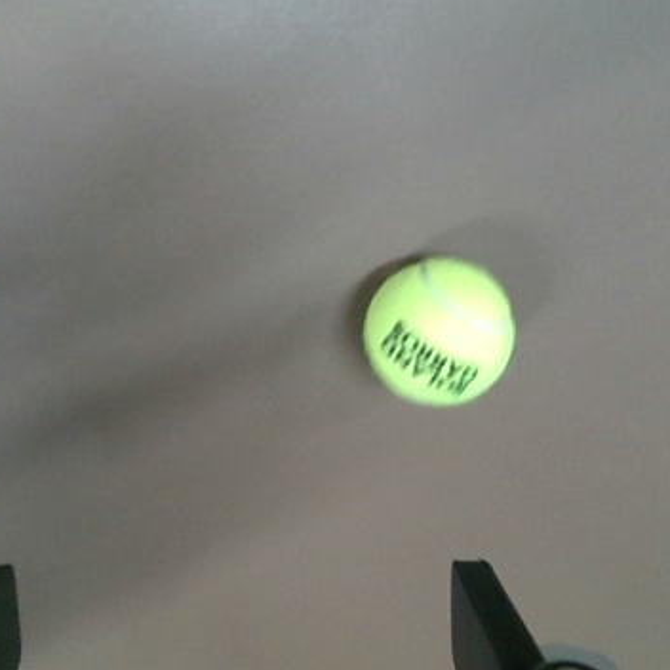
How much up-down offset separates the yellow-green tennis ball @ (x=438, y=318) from the TCP's approach line in the tool frame (m)?
=> up by 0.037 meters
How far ahead along the tool axis is the yellow-green tennis ball @ (x=438, y=318) from the TCP (m)?
=> 0.159 meters
How far does the yellow-green tennis ball @ (x=438, y=318) sit to either side of the jaws (m)?
=> right by 0.079 meters
